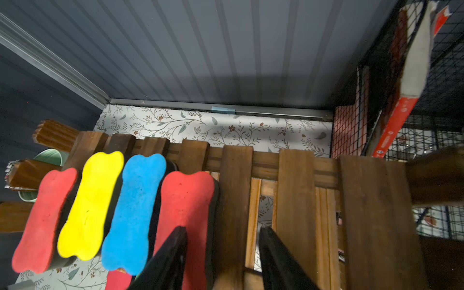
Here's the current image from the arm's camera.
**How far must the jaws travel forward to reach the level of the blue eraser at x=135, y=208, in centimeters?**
I'd say 1.7 cm.

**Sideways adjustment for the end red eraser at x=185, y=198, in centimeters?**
That's 2.6 cm left.

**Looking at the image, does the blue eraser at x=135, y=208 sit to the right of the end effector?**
no

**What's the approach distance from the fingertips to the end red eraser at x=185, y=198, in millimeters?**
Something like 15 mm.

